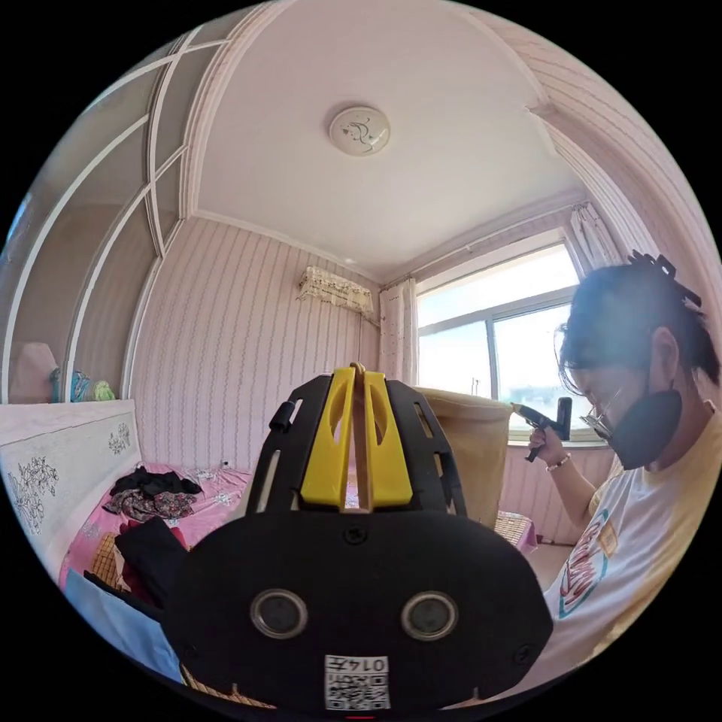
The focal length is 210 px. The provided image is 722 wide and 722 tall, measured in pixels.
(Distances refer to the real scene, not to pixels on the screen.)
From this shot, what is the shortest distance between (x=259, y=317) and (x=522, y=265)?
278.8cm

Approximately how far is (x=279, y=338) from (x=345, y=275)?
4.130 ft

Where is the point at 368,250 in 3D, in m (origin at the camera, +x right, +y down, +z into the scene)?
(0.066, -1.462, 2.389)

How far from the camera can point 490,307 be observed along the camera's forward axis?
2.056 m

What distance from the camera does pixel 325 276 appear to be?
2.249 metres

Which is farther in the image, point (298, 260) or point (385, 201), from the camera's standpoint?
point (298, 260)

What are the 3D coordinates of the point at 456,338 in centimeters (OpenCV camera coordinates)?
(111.1, -36.9, 235.2)

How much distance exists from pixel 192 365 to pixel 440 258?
113.57 inches

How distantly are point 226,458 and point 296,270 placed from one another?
2.034 meters

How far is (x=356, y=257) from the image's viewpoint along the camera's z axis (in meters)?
2.504

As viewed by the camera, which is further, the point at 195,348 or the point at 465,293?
the point at 465,293

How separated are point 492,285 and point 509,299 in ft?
0.920

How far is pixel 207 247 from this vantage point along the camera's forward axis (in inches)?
59.74

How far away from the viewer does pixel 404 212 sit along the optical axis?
1.777 metres

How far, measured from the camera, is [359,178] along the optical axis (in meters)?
1.385

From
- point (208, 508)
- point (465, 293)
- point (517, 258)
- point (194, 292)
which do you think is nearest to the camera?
point (208, 508)

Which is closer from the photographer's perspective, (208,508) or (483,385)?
(208,508)

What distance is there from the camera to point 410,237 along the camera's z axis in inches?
84.37

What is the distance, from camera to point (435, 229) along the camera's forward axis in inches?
78.32

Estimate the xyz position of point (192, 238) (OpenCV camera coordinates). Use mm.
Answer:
(-1640, -1252, 1400)

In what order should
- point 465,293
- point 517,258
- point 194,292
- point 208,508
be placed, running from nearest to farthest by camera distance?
point 208,508 < point 194,292 < point 517,258 < point 465,293

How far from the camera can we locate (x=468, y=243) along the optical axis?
2.028m

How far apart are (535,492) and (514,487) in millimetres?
184
